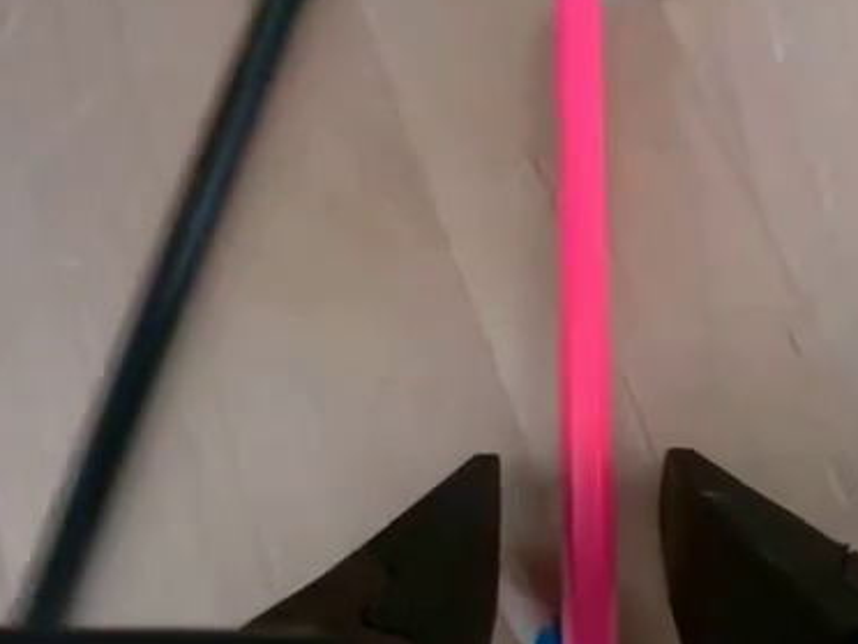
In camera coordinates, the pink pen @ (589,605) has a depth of 0.098 m.
